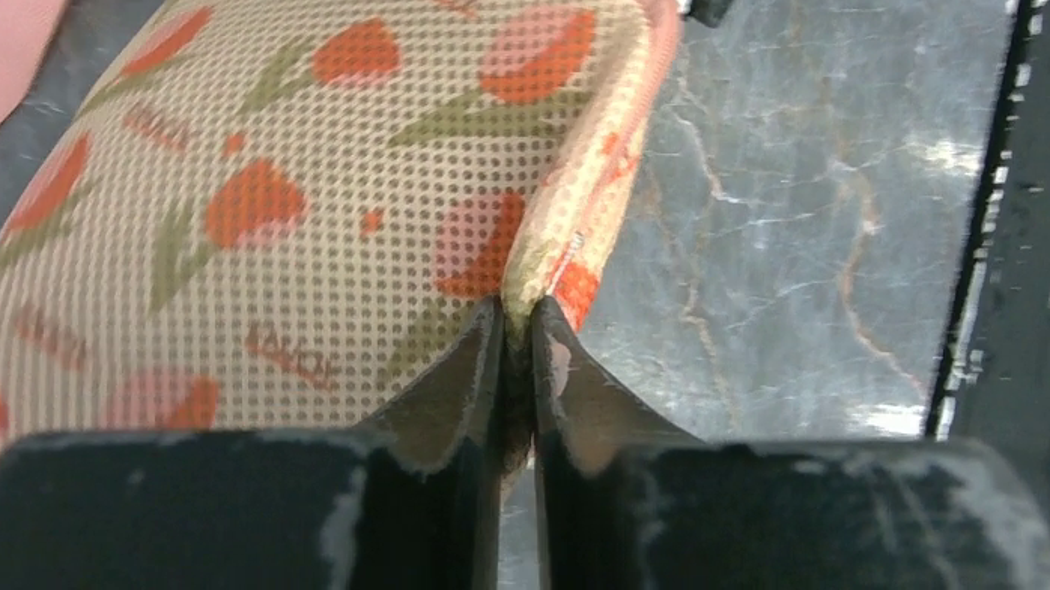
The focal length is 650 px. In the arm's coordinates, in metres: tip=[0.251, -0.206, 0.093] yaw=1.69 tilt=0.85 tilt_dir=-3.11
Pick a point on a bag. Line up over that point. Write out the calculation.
Bag: pixel (345, 157)
Where the gripper would land: (495, 273)
Offset right in the image ≈ -0.040 m
Offset up in the image ≈ 0.036 m
Image right, in the arm's axes = (cos(yaw), sin(yaw)) = (cos(1.69), sin(1.69)) = (-0.119, 0.993)
Image up, in the arm's axes = (-sin(yaw), cos(yaw)) = (-0.993, -0.119)
Move = offset right × image right + offset up × image up = -0.040 × (-0.119, 0.993) + 0.036 × (-0.993, -0.119) = (-0.031, -0.044) m
Target = tip + move = (0.251, -0.206) + (-0.031, -0.044) = (0.220, -0.250) m
Distance to move = √((-0.031)² + (-0.044)²) = 0.054 m
Lined up already (within 0.02 m)? 0.054 ≥ 0.02, so no
